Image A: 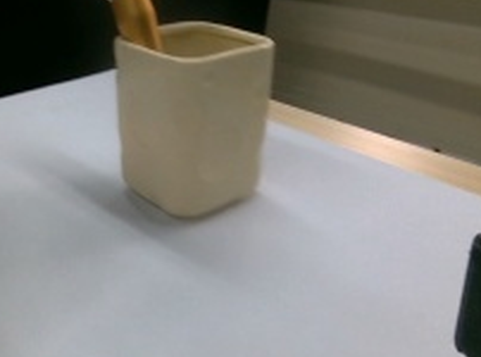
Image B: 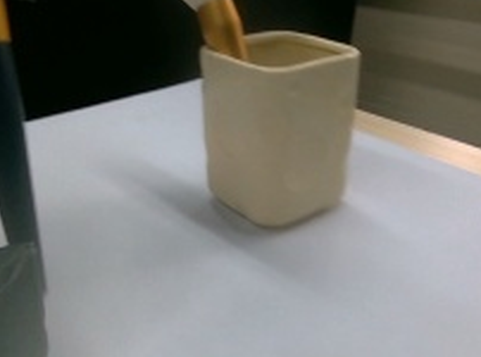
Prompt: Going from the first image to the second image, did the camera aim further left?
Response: yes

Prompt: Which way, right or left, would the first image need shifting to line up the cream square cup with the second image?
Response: right

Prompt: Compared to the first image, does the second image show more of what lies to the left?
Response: yes

